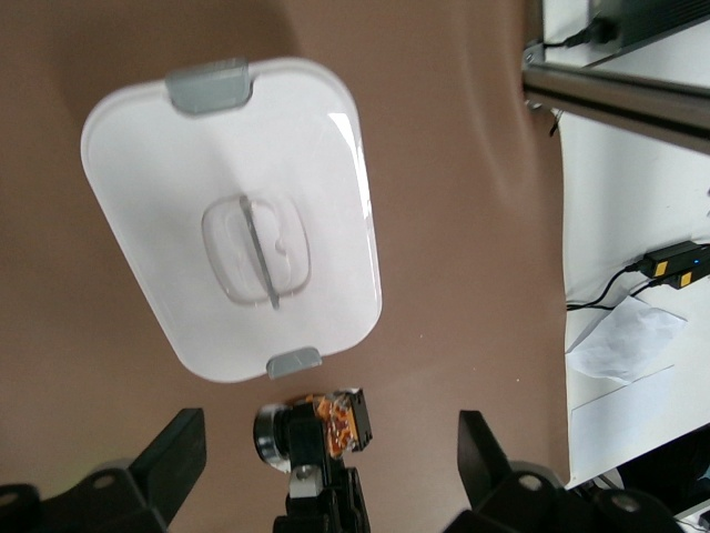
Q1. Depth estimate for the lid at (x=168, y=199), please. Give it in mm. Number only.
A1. 379

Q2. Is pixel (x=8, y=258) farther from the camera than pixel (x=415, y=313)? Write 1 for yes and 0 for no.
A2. 0

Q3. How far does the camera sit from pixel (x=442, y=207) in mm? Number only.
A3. 637

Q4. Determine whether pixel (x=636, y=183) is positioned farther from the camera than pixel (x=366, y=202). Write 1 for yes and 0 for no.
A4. 1

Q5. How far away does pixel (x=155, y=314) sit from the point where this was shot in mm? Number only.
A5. 440

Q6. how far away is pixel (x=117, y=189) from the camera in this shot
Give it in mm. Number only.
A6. 363

